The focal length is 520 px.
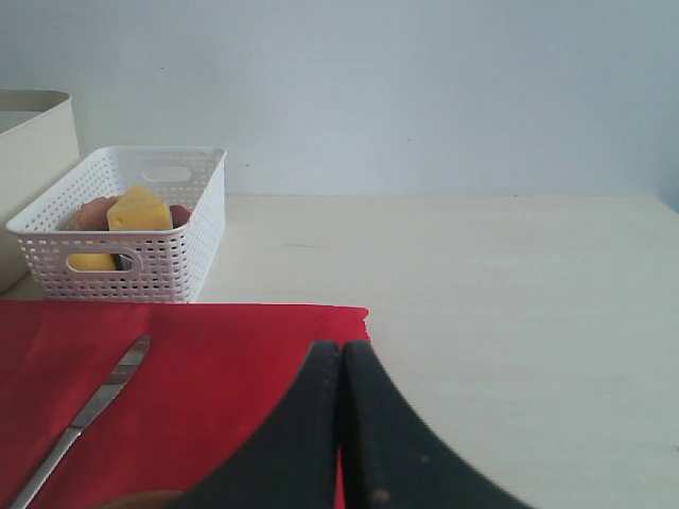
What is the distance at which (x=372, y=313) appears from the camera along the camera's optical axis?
47.8 cm

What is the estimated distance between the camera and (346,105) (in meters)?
0.646

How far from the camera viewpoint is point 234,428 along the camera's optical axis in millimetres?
348

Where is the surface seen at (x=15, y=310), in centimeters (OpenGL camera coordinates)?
(-27.3, -6.5, -44.8)

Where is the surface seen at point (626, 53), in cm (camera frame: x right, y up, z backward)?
(33.3, 20.8, -60.8)

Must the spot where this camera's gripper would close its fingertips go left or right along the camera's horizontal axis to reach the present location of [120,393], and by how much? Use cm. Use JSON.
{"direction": "left", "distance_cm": 15.7}

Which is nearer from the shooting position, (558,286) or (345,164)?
(558,286)

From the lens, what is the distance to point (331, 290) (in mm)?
511

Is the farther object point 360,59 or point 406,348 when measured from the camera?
point 360,59

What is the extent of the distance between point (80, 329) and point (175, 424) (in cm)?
13.8

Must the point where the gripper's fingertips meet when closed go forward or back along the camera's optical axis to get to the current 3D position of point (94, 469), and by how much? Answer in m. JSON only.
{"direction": "forward", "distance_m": 0.202}

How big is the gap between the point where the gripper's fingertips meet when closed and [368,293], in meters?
0.388

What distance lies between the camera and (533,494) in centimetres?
32.1

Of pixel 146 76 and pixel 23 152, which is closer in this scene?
pixel 23 152

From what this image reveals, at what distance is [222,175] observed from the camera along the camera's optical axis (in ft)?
1.920

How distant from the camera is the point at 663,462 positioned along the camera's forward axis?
34.1 cm

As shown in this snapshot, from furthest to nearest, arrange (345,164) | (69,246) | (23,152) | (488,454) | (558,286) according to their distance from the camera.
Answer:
(345,164)
(558,286)
(23,152)
(69,246)
(488,454)

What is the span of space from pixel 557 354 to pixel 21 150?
499 mm

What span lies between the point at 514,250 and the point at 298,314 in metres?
0.272

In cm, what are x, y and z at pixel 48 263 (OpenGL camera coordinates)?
(-23.8, -2.5, -43.4)

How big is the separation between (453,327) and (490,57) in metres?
0.334

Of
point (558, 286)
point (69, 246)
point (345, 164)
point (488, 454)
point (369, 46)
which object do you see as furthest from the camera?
point (345, 164)

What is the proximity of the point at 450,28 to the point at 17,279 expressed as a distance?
20.40 inches

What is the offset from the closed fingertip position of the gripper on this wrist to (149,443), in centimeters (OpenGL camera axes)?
(-12.2, -10.1, -21.9)

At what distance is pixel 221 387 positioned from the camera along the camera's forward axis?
381 mm

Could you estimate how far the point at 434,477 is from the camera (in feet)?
0.220

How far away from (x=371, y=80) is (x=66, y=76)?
1.204ft
